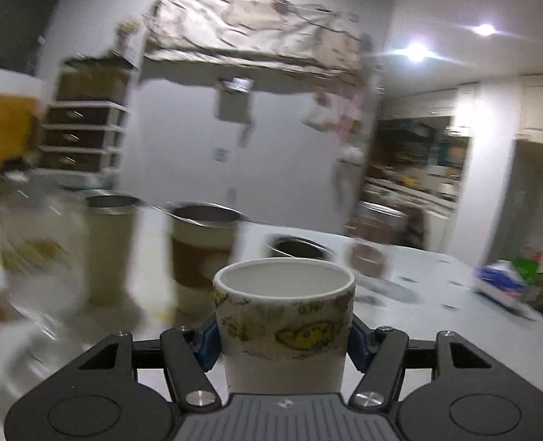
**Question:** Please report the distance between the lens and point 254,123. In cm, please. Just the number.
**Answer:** 120.3

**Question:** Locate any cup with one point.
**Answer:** 284,310

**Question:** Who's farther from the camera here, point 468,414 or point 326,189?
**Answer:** point 326,189

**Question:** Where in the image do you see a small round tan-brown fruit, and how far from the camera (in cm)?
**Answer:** Not found.

